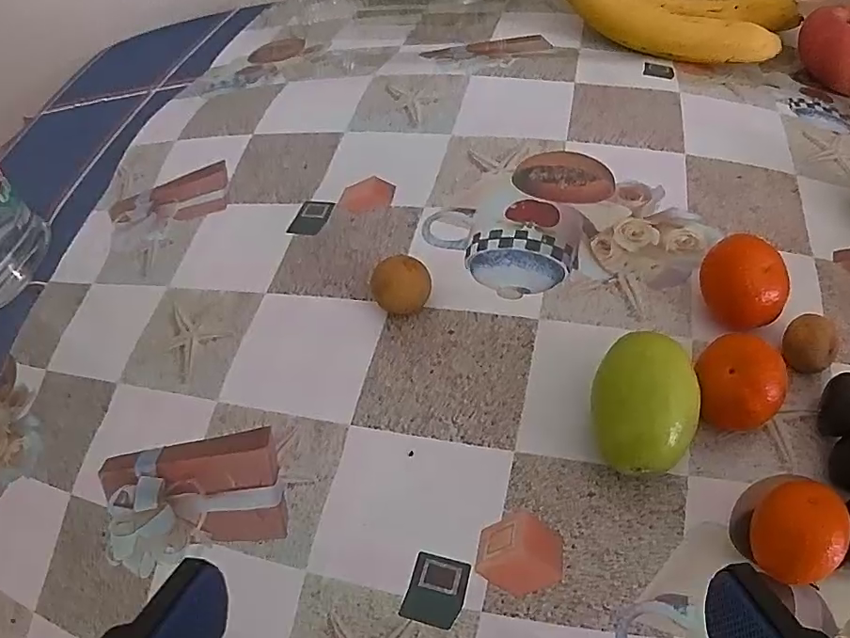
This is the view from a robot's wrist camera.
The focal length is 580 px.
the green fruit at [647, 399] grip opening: 4 centimetres
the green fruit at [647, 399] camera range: 19 centimetres
